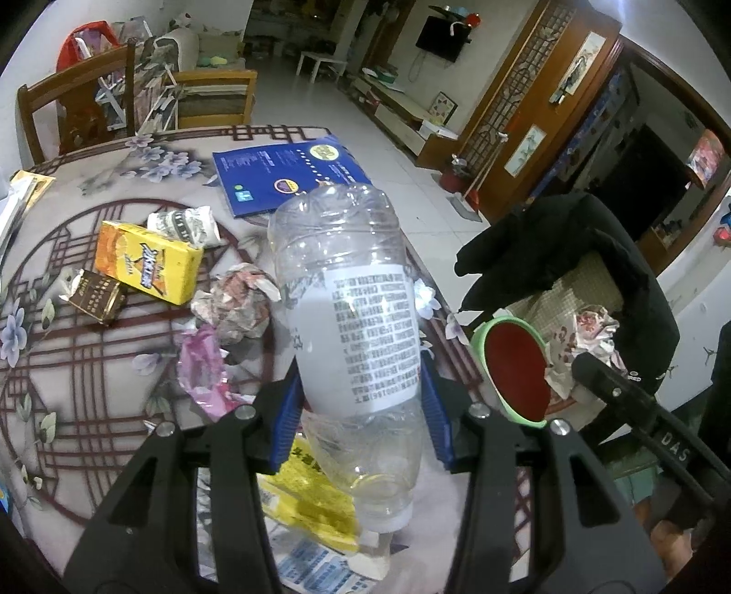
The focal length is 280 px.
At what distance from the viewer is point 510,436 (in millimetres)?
63

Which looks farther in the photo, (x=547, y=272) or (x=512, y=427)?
(x=547, y=272)

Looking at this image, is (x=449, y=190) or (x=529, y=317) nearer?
(x=529, y=317)

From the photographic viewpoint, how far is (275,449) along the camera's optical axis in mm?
65

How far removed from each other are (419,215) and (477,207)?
1.878 ft

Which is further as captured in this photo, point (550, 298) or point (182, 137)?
point (550, 298)

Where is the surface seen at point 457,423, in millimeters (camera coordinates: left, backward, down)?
(-28, -73, 41)

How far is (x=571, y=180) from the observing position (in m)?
2.126

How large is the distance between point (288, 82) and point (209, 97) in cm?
223.6

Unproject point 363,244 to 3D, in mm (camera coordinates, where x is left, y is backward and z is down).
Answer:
(0, -98, -15)

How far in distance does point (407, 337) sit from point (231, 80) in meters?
1.987

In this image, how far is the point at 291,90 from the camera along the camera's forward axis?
2779 millimetres

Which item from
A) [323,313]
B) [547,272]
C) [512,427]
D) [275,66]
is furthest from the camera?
[275,66]

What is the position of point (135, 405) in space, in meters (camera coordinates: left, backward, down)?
(0.208, -0.175, 0.109)

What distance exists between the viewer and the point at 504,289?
2.249ft

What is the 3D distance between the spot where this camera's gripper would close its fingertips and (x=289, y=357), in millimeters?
157

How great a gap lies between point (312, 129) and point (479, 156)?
2.103 meters

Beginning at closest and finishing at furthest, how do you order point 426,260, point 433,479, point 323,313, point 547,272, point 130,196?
point 323,313, point 433,479, point 130,196, point 547,272, point 426,260

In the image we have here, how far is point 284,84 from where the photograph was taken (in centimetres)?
288.4

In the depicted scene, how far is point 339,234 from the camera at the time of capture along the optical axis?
0.096m

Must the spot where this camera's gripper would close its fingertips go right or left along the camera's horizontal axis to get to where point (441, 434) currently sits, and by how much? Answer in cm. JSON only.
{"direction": "right", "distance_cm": 2.3}

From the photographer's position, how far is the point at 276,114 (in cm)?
221.5

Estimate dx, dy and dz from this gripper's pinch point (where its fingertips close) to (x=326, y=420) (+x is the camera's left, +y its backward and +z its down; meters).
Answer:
(0.014, 0.033, 0.016)

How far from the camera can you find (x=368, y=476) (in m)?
0.103

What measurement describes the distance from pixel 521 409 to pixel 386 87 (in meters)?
3.494

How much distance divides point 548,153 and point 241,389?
238.2 cm

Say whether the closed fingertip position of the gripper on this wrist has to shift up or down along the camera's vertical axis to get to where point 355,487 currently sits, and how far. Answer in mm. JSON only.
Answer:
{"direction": "down", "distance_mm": 56}
